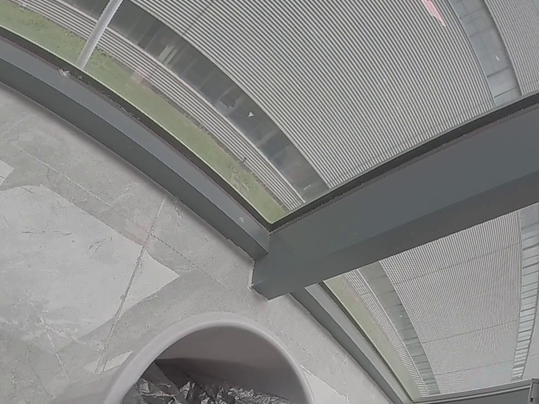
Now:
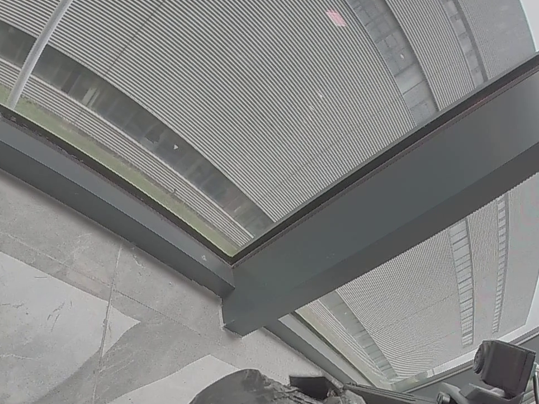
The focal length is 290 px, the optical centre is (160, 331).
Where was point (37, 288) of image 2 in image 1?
[84, 222]
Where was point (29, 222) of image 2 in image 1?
[86, 168]
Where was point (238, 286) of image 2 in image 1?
[271, 251]
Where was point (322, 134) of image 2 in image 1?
[365, 115]
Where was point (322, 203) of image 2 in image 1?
[363, 183]
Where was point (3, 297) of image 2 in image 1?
[55, 225]
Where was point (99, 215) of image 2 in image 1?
[149, 169]
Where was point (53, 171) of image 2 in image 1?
[111, 126]
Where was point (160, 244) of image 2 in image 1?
[201, 201]
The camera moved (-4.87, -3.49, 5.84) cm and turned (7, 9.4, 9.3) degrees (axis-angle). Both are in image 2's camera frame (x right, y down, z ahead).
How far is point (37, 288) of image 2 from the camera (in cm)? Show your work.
Match in image 1: (84, 222)
Lens distortion: too large to triangulate
Depth ≈ 35.9 cm
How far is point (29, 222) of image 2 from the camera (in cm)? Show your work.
Match in image 1: (86, 168)
Lens distortion: too large to triangulate
Depth ≈ 39.0 cm
